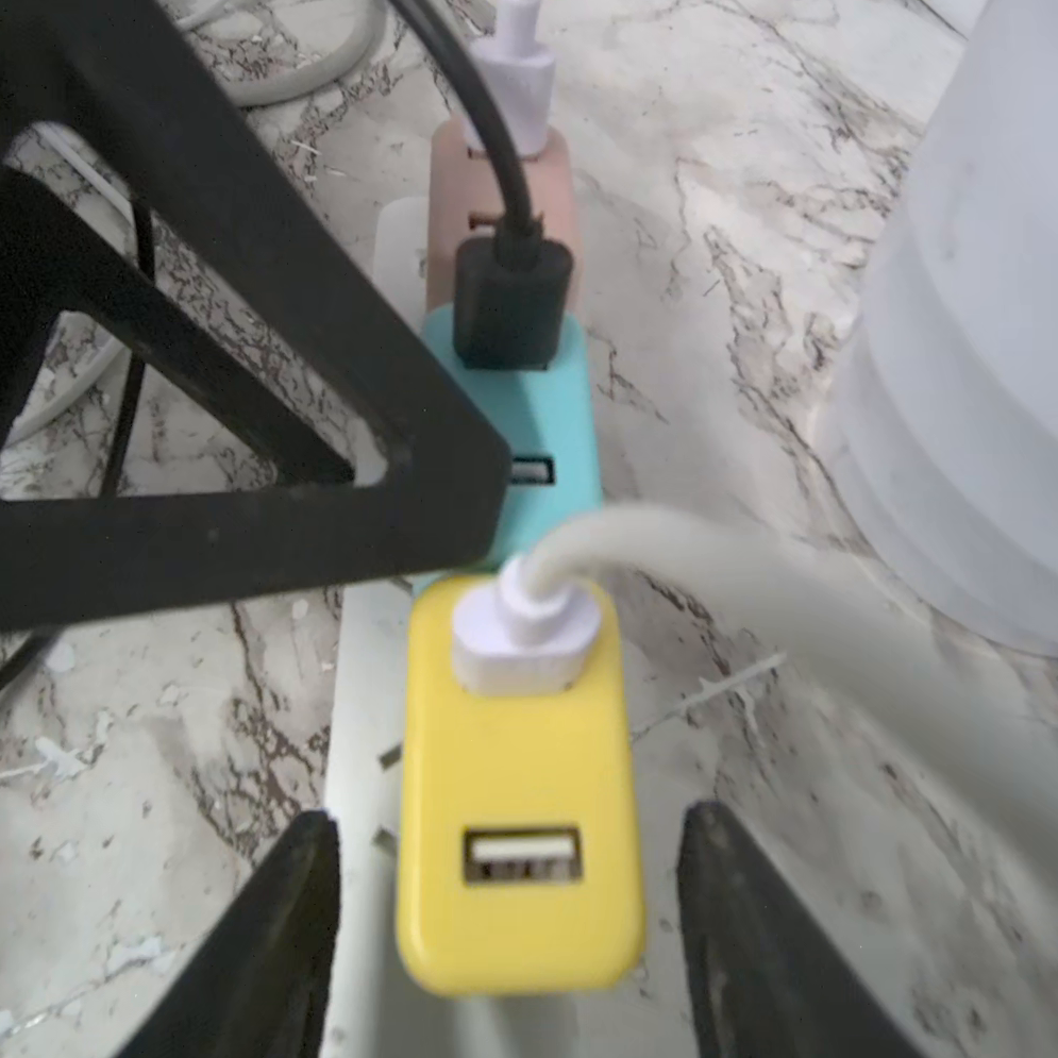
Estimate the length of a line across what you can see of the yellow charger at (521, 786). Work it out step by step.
Physical size ≈ 2.4 cm
Opposite edges: (402, 786), (633, 786)
Size in pixels = 633 − 402 = 231 px
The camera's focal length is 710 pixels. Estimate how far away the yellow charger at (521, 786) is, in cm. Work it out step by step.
Distance from the camera = focal length × physical size / size in pixels = 710 × 2.4 / 231 = 7.4 cm
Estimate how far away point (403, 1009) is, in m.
0.11
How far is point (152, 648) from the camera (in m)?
0.15
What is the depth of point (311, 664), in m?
0.15
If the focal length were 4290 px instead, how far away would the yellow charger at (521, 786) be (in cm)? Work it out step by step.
Distance from the camera = focal length × physical size / size in pixels = 4290 × 2.4 / 231 = 44.6 cm
